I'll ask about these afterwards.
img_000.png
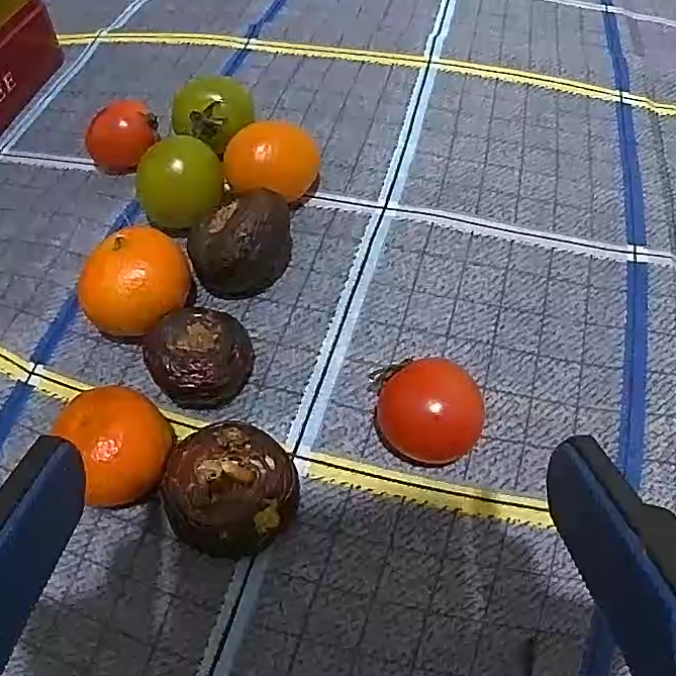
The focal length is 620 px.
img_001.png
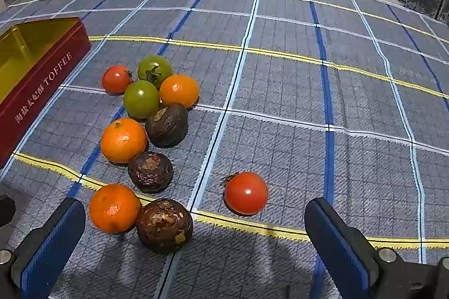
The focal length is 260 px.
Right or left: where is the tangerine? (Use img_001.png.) Left
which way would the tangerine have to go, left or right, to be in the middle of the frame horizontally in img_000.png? Right
